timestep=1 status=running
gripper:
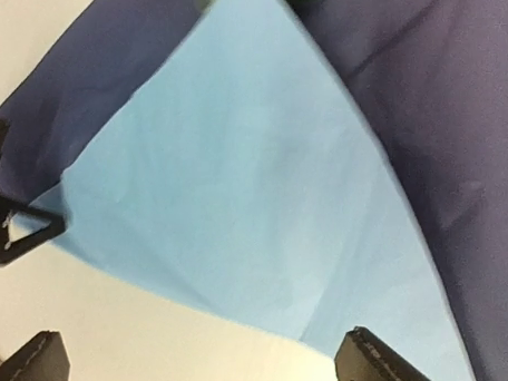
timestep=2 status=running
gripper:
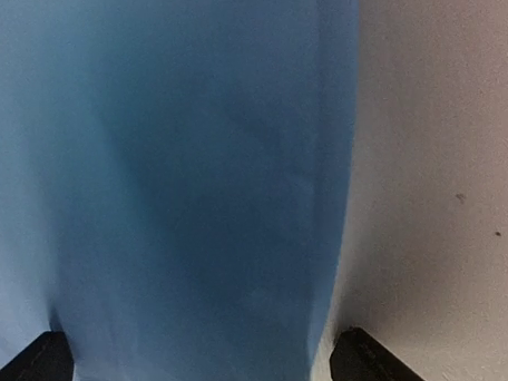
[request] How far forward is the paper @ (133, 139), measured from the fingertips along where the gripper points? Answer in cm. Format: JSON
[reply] {"result_cm": 3.4}
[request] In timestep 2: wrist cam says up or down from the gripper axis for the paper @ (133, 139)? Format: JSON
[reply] {"result": "up"}
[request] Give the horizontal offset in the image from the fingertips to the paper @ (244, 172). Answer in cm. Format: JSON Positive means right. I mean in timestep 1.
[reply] {"right_cm": 3.2}
